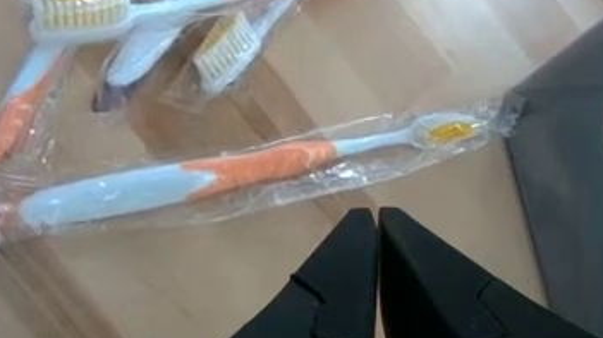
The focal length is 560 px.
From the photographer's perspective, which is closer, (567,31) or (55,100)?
(55,100)

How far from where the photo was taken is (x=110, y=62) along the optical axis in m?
0.197

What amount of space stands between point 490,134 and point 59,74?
0.178m

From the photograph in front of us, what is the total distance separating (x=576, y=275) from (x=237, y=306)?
0.137 metres

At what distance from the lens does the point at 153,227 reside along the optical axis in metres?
0.192

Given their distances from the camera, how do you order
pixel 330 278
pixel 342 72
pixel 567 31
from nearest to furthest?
pixel 330 278 → pixel 342 72 → pixel 567 31

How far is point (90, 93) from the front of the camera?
0.196 m

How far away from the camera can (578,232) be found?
0.728ft

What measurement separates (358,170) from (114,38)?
3.91 inches

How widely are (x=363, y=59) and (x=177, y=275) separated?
0.381 feet

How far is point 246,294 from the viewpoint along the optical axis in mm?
198

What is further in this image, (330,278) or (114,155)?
(114,155)

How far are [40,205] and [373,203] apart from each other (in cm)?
11.7

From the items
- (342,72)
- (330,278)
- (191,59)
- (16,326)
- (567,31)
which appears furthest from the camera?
(567,31)

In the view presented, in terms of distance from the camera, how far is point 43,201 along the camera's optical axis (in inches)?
7.04

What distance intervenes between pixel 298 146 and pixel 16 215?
9.5 centimetres

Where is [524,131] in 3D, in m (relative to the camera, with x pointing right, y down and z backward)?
(0.098, -0.017, -0.240)

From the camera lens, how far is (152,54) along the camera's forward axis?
19.7 centimetres

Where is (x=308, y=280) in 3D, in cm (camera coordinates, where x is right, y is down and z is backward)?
(0.1, 1.5, -7.5)

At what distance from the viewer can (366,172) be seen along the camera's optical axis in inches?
8.58

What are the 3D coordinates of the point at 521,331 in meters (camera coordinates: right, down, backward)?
(0.024, 0.018, -0.061)

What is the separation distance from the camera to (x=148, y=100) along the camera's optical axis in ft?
0.658

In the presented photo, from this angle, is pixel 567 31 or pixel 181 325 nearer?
pixel 181 325
